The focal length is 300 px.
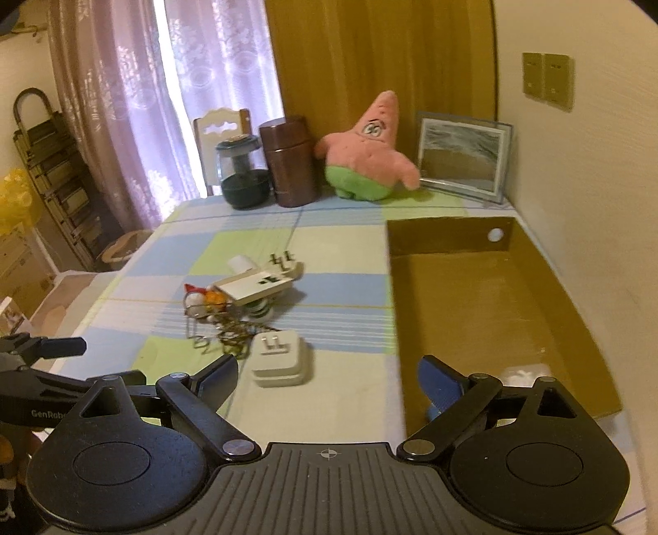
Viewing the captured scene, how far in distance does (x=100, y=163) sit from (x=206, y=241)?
1.849 m

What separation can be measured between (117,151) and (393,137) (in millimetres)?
1881

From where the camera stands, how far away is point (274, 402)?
1.046 feet

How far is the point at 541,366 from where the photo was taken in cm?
25.6

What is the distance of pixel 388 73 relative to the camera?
0.555 m

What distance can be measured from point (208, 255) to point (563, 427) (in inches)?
23.73

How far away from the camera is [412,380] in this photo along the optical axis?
312mm

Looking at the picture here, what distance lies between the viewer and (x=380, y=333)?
0.374m

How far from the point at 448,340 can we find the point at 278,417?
0.707ft

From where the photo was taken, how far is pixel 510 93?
47.3cm

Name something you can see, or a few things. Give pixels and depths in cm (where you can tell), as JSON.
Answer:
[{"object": "brown cardboard box", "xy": [485, 296], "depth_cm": 38.7}, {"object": "clear plastic bag", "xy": [522, 375]}, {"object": "beige power strip", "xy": [258, 288], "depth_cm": 42.8}, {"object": "white plug adapter", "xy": [279, 358], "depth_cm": 33.0}]

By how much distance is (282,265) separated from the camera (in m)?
0.468

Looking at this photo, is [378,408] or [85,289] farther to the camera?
[85,289]

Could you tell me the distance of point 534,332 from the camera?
0.324m

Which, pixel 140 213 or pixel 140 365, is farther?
pixel 140 213

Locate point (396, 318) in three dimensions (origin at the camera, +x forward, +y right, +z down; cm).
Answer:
(38.2, 8.8, 4.2)

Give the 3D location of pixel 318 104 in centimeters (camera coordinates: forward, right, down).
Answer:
(62.1, -1.9, -41.5)

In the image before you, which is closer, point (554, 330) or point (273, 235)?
point (554, 330)
